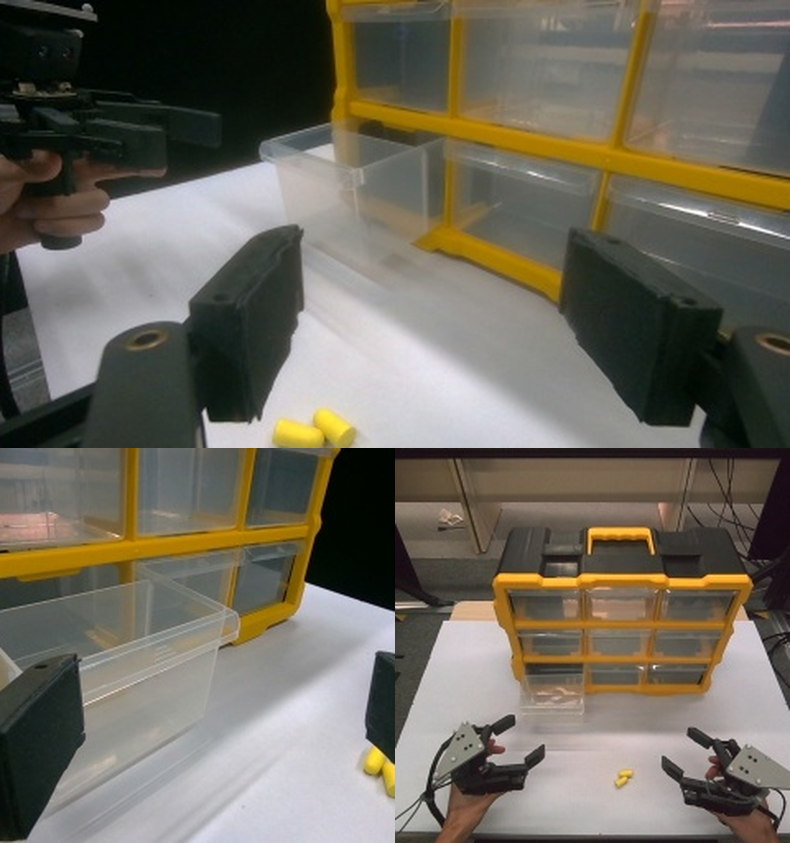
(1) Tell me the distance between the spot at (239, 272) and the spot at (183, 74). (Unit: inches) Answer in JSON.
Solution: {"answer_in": 21.7}
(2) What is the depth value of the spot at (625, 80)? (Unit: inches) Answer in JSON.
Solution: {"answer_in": 8.9}
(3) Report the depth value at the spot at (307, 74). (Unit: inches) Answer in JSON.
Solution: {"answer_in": 25.1}
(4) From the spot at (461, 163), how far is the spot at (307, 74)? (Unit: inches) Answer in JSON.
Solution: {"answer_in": 16.7}
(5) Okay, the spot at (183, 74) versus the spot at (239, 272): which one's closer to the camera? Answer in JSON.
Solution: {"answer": "spot at (239, 272)"}
